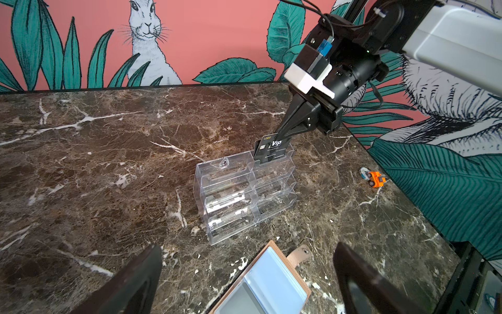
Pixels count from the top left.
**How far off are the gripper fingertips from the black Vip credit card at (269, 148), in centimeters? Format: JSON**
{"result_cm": 25.7}

